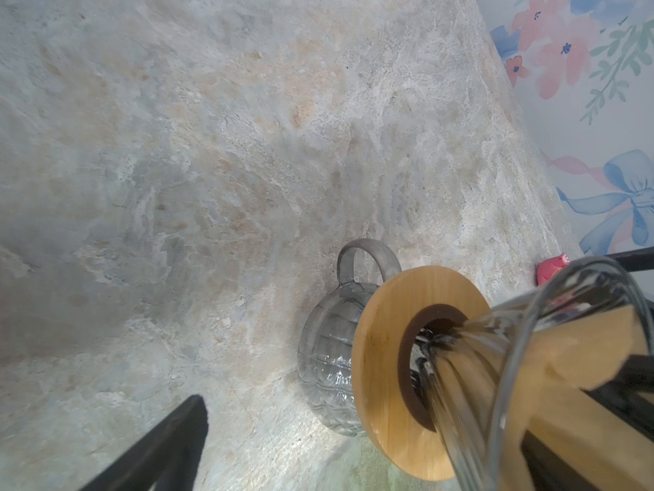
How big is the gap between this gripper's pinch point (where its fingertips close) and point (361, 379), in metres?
0.035

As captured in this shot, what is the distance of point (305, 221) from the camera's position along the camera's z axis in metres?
0.246

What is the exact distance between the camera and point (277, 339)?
0.219 meters

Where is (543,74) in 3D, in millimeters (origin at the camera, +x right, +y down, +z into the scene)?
(354, -261, 435)

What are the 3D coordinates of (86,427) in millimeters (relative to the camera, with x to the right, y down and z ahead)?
(-142, 100, 168)

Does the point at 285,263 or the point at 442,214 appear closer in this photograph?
the point at 285,263

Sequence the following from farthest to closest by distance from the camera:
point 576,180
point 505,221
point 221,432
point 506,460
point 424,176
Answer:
point 576,180
point 505,221
point 424,176
point 221,432
point 506,460

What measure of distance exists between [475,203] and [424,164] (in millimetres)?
88

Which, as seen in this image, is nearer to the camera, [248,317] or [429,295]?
[429,295]

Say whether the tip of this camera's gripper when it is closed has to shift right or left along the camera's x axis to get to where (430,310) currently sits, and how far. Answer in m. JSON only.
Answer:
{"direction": "right", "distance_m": 0.052}

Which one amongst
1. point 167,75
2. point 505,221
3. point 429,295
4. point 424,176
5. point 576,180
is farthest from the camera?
point 576,180

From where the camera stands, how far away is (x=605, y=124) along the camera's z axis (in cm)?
39.4

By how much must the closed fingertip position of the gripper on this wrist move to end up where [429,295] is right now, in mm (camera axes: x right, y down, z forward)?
(52, -27, 54)

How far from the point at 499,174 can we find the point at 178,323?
41.1cm

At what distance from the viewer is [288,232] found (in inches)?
9.39

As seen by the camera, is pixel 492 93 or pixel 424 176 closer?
pixel 424 176

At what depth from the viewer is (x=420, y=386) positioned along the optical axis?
133 mm

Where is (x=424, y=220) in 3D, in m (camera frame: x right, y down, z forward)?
(0.110, -0.026, 0.302)

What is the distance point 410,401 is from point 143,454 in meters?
0.108

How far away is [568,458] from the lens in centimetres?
6.9

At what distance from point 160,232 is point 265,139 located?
0.360 ft

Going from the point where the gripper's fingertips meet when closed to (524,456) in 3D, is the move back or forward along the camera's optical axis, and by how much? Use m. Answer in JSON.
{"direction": "back", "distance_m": 0.029}

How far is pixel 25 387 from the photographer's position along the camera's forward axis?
6.40 inches

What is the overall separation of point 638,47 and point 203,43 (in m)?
0.530

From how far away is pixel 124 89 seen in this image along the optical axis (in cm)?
21.1

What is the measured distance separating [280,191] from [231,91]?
0.291 ft

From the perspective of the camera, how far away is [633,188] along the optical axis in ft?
1.287
